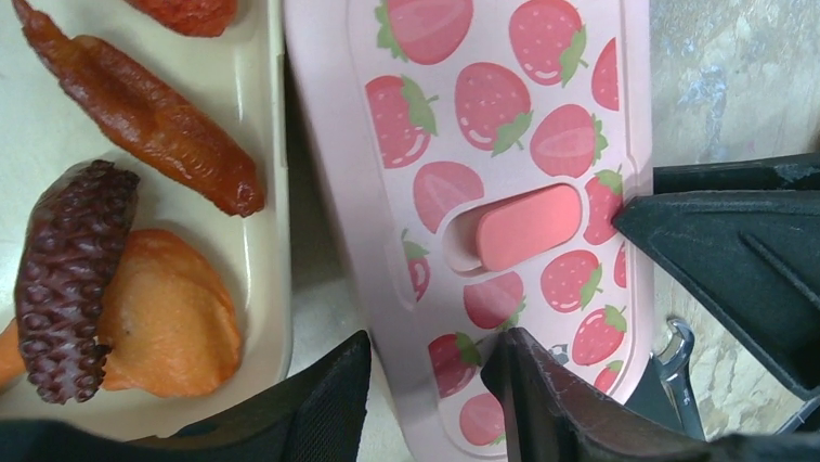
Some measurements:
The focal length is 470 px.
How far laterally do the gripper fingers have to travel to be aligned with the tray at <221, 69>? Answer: The left/right gap between the gripper fingers and the tray at <221, 69> measures 64 millimeters to the left.
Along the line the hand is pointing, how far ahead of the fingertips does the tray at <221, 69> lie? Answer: The approach-axis offset between the TCP and the tray at <221, 69> is 51 millimeters.
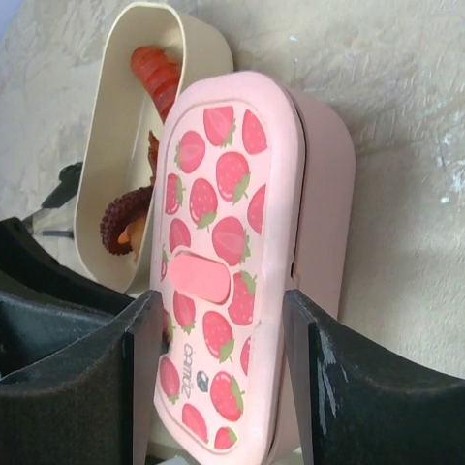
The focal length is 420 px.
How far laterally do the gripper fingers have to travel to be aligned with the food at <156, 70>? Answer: The left/right gap between the gripper fingers and the food at <156, 70> measures 44 millimeters to the left.
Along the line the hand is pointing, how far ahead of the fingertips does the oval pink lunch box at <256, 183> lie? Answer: The approach-axis offset between the TCP and the oval pink lunch box at <256, 183> is 53 millimeters.
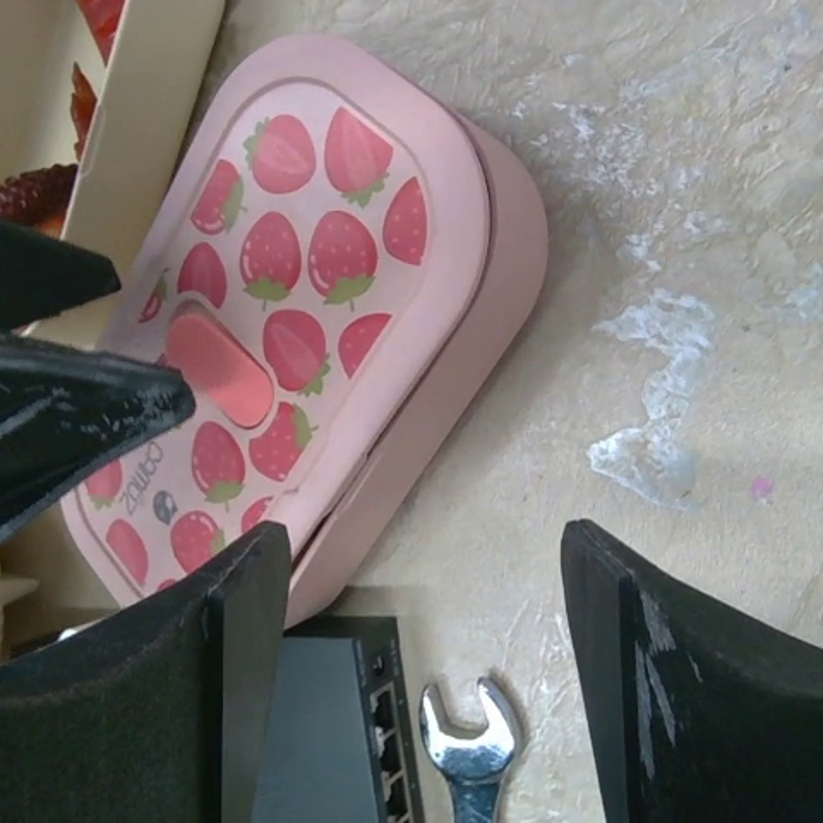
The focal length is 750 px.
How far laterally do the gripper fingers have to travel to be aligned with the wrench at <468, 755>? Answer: The left/right gap between the gripper fingers and the wrench at <468, 755> measures 13 millimeters to the right.
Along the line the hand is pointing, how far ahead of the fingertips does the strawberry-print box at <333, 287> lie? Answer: The approach-axis offset between the TCP and the strawberry-print box at <333, 287> is 78 millimeters.
